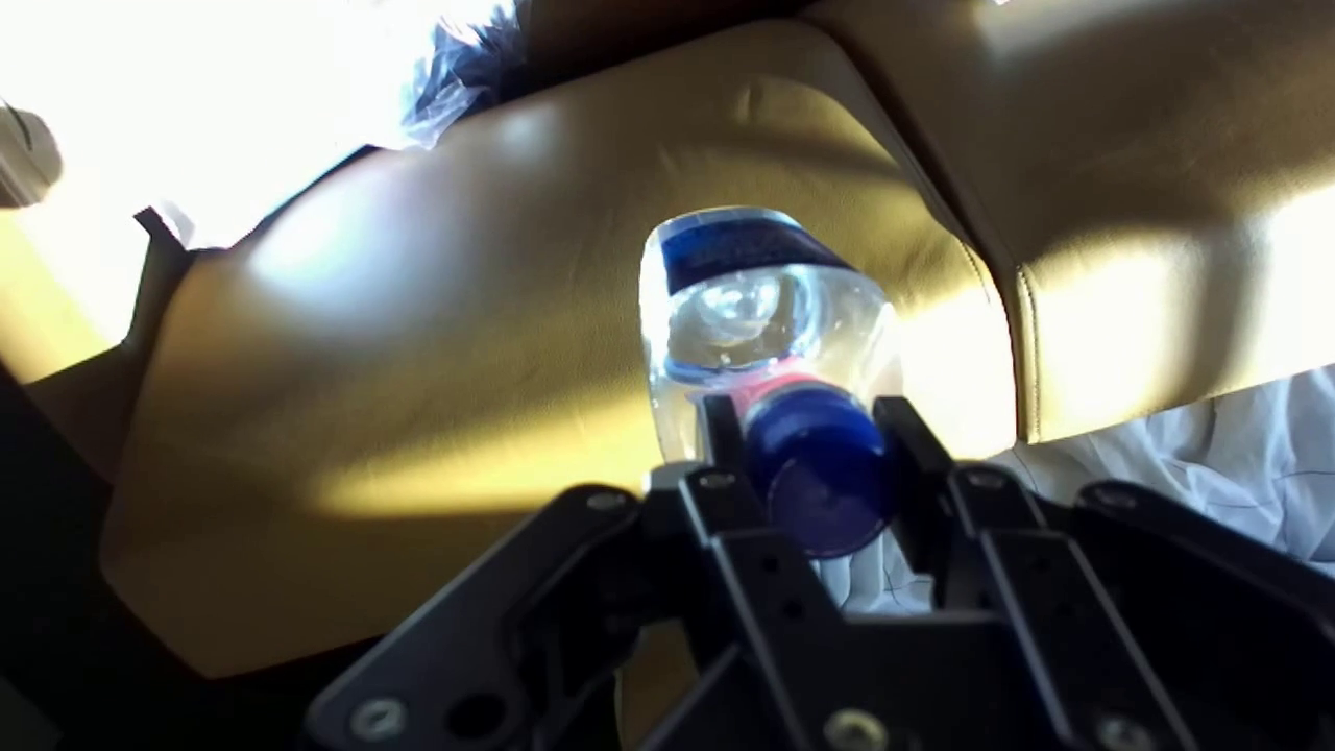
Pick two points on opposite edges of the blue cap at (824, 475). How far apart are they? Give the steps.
Physical size ≈ 3.5 cm
Endpoints: (784, 389), (859, 548)
Apparent size = √((859 − 784)² + (548 − 389)²) = 176 px
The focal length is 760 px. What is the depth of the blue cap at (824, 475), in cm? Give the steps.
Depth = focal length × physical size / apparent size = 760 × 3.5 / 176 = 15.1 cm
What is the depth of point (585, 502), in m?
0.118
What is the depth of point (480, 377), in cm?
47.2
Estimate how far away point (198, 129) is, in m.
0.590
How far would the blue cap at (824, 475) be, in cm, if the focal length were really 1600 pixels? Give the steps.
Depth = focal length × physical size / apparent size = 1600 × 3.5 / 176 = 31.8 cm
